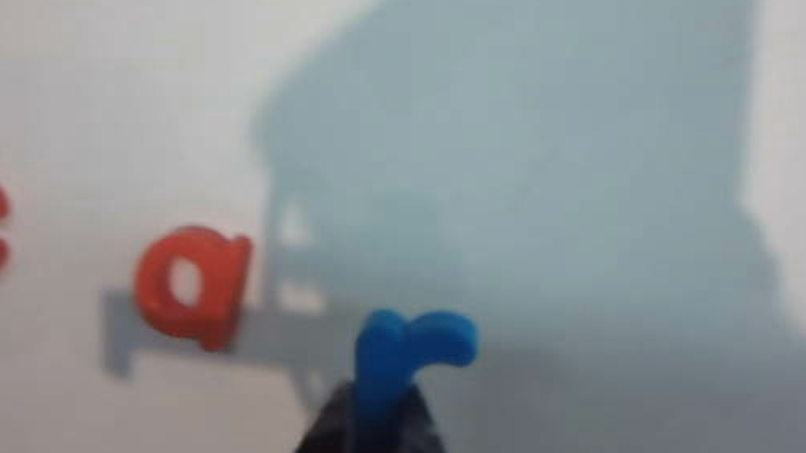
Q1. Tell me how wide the small orange-red rounded letter magnet located at [220, 258] is. (in centimetres)
A1. 2.2 cm

